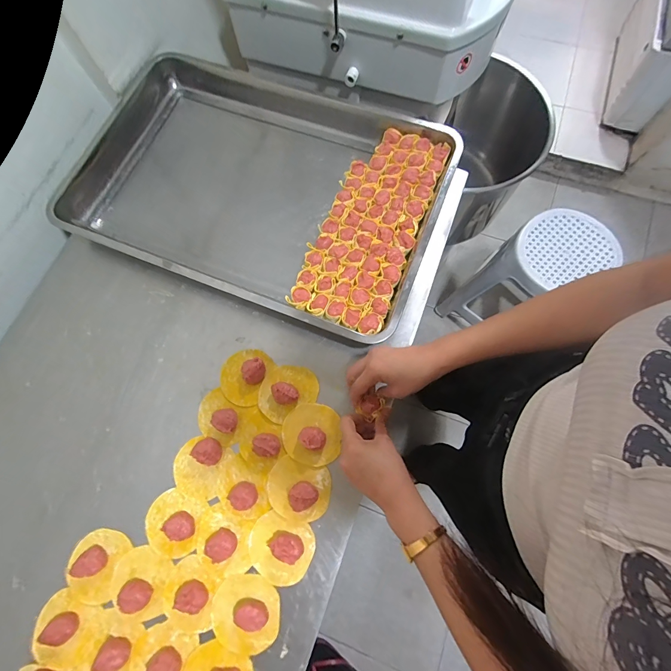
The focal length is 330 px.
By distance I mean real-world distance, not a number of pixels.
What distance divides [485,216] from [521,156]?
0.353 meters

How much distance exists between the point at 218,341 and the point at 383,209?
13.06 inches

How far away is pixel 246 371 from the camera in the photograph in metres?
0.472

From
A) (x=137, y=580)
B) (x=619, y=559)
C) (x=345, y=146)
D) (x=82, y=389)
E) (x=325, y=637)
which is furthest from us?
(x=325, y=637)

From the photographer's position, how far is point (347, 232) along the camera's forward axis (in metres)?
0.520

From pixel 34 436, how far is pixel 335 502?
0.441 meters

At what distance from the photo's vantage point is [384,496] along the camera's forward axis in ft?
1.253

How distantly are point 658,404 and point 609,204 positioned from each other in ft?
5.824

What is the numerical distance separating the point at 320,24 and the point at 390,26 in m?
0.138

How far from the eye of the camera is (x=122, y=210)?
589 mm

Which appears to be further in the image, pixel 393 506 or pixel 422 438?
pixel 422 438

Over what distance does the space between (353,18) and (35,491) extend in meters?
0.911

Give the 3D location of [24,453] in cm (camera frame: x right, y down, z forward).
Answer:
(-44.2, 16.8, 47.3)

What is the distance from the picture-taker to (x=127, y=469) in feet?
1.535

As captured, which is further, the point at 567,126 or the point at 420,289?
the point at 567,126

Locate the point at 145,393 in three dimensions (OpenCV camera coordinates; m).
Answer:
(-0.283, 0.087, 0.495)

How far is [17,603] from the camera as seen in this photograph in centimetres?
42.0

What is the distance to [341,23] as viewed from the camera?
1.998ft

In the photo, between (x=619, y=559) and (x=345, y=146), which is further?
(x=345, y=146)

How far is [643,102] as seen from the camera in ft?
4.014

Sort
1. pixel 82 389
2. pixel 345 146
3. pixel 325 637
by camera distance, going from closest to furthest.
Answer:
1. pixel 82 389
2. pixel 345 146
3. pixel 325 637

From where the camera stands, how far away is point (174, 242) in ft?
1.869

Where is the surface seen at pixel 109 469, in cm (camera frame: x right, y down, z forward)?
(-31.7, 18.7, 46.6)
